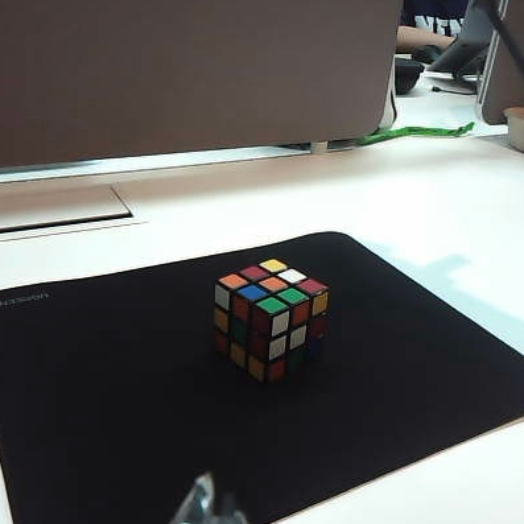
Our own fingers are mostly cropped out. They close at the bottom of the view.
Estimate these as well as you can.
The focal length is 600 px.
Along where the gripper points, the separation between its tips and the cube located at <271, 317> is 25.9 centimeters.
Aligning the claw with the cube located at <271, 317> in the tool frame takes 0.8 centimeters to the right and 12.8 centimeters down.
